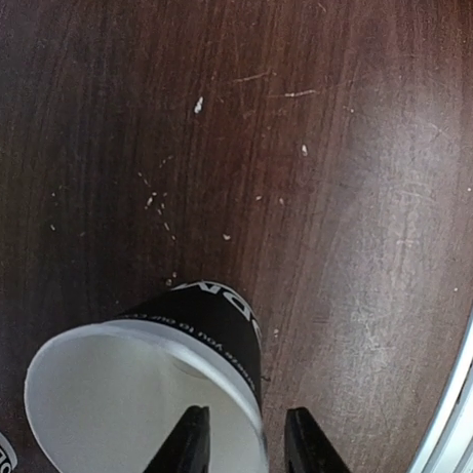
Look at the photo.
From the camera, how far is the matt paper cup at pixel x=110, y=385?
A) 203 mm
B) 134 mm
B
How far must I translate sideways so my jaws align with the matt paper cup at pixel x=110, y=385?
A) right by 59 mm
B) left by 59 mm
B
